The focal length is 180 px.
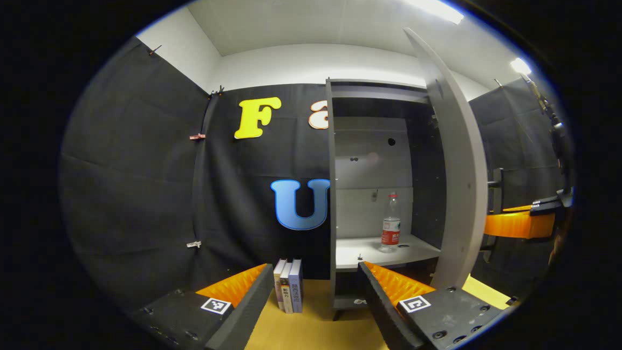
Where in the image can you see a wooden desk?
(314, 327)

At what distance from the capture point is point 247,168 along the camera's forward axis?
36.44 inches

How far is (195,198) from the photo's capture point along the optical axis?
2.714 feet

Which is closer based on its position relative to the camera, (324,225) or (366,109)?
(366,109)

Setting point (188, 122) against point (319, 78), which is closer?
point (188, 122)

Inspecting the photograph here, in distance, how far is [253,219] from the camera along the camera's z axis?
0.881 meters

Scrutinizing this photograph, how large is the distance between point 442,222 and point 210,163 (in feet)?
3.807

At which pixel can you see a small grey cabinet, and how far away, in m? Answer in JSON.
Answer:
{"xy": [371, 149], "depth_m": 0.740}

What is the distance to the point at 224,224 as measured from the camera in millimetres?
871

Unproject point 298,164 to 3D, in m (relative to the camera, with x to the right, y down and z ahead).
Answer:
(-0.070, -0.063, 0.932)

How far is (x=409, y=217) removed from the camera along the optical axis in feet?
2.220

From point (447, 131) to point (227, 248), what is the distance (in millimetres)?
1209

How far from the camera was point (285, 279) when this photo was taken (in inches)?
18.87

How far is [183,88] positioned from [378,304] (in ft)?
3.960

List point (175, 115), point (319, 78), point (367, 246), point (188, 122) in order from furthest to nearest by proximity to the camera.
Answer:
point (319, 78) → point (188, 122) → point (175, 115) → point (367, 246)

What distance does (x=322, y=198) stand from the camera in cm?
89.0

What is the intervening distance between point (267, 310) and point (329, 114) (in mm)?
879

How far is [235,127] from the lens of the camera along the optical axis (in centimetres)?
96.6

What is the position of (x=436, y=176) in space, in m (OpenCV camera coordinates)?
(0.433, 0.000, 0.482)
